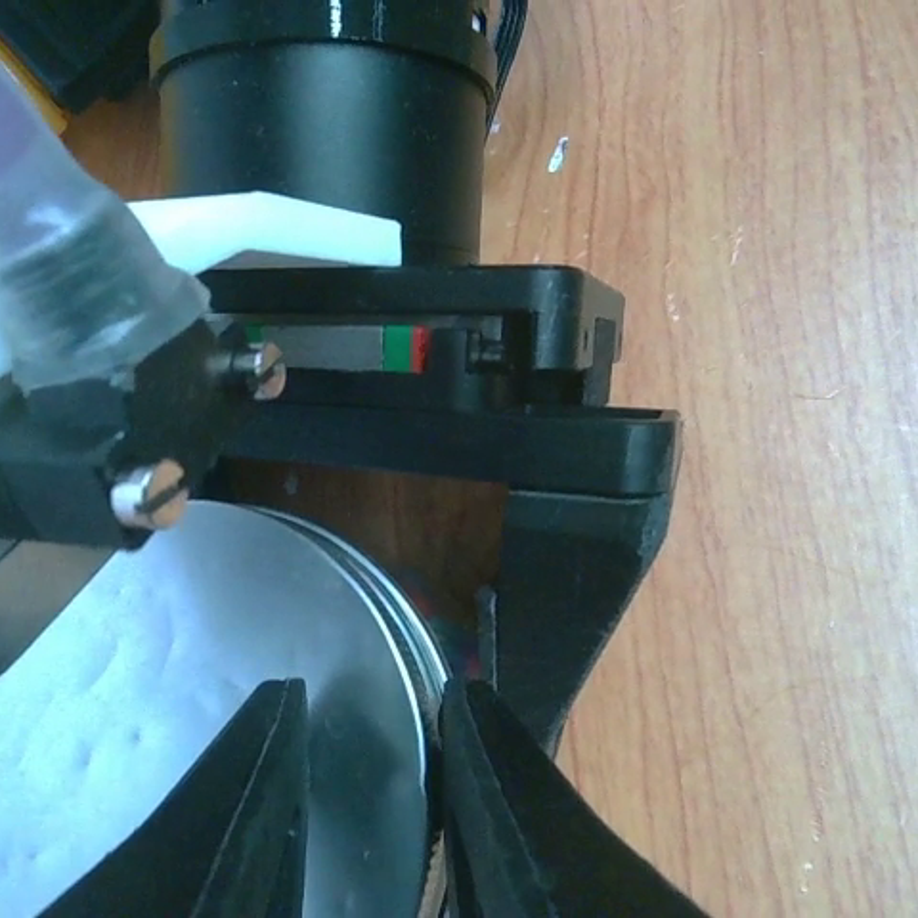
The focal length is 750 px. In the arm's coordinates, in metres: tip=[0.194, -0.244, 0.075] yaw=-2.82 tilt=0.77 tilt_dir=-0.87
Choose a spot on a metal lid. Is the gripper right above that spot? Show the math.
Metal lid: pixel (240, 597)
Spot straight below the gripper: (378, 732)
Error right in the picture ≈ -0.022 m
Error up in the picture ≈ 0.018 m
Picture right, in the arm's axes = (cos(yaw), sin(yaw)) = (cos(-2.82), sin(-2.82)) = (-0.949, -0.316)
Picture up, in the arm's axes = (-sin(yaw), cos(yaw)) = (0.316, -0.949)
Move = error right * picture right + error up * picture up = -0.022 * (-0.949, -0.316) + 0.018 * (0.316, -0.949) = (0.027, -0.010) m
Target = tip + move = (0.194, -0.244) + (0.027, -0.010) = (0.221, -0.254) m
Distance to move = sqrt(0.027^2 + (-0.010)^2) = 0.029 m
Lined up (within 0.02 m)? 0.029 >= 0.02, so no
